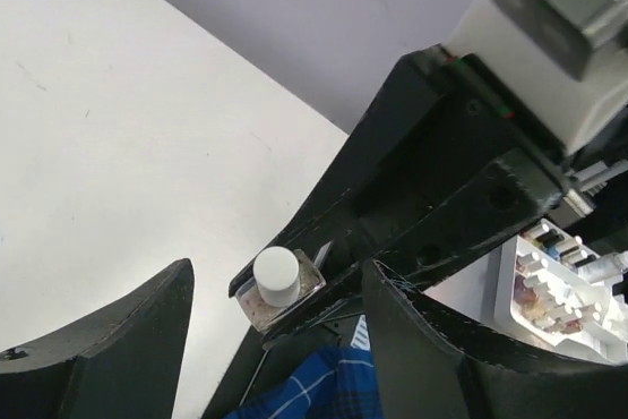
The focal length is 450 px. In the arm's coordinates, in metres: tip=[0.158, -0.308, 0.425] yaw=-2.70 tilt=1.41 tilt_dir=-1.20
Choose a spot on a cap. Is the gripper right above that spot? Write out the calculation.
Cap: at (277, 273)
Going straight down, the gripper lands at: (128, 401)
Offset right in the picture ≈ 0.009 m
Offset up in the picture ≈ 0.008 m
Picture right, in the arm's axes = (cos(yaw), sin(yaw)) = (cos(-2.70), sin(-2.70)) = (-0.904, -0.427)
Picture up, in the arm's axes = (-sin(yaw), cos(yaw)) = (0.427, -0.904)
Move = offset right · picture right + offset up · picture up = 0.009 · (-0.904, -0.427) + 0.008 · (0.427, -0.904) = (-0.005, -0.011) m
Target = tip + move = (0.158, -0.308) + (-0.005, -0.011) = (0.153, -0.319) m
Length of the move = √((-0.005)² + (-0.011)²) = 0.012 m
Lined up (within 0.02 m)? 0.012 < 0.02, so yes
